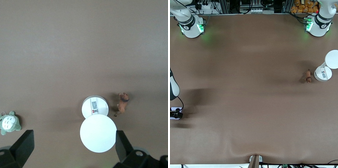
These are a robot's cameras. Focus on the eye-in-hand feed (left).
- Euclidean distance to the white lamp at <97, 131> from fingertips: 296 mm.
